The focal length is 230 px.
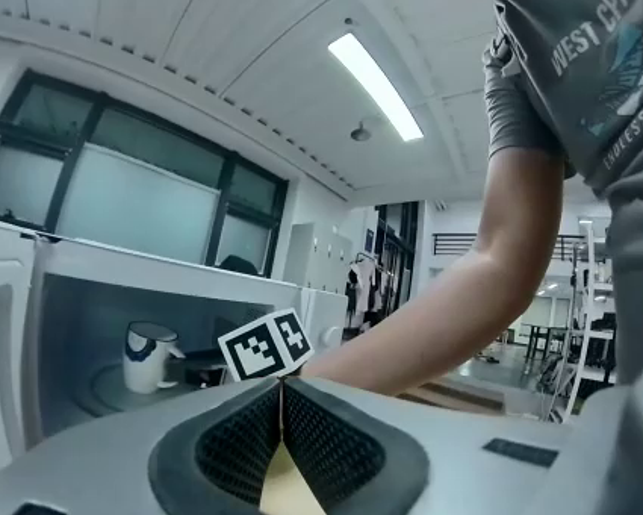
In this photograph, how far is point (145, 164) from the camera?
1.949m

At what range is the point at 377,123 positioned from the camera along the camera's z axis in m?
2.414

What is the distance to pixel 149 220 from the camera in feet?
6.666

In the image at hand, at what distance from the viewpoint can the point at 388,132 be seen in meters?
2.534

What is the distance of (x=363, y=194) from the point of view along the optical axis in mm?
4003

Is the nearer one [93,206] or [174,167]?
[93,206]

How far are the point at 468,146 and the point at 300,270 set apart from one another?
2.539 m

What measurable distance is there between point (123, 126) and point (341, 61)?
2.332 m

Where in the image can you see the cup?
(150,358)

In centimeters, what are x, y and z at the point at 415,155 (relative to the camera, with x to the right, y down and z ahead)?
(126.1, -133.8, 286.9)

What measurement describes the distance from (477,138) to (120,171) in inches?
154.00

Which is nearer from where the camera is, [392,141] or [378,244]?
[392,141]

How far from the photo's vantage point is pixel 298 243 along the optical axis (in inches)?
114.69

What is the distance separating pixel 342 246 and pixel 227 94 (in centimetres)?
240.4

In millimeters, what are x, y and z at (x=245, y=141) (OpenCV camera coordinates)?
(-881, -1431, 2522)

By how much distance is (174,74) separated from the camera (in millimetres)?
1707

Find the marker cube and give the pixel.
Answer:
(265,346)

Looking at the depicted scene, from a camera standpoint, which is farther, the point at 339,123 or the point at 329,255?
the point at 329,255

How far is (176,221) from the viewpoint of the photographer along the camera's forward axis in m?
2.275
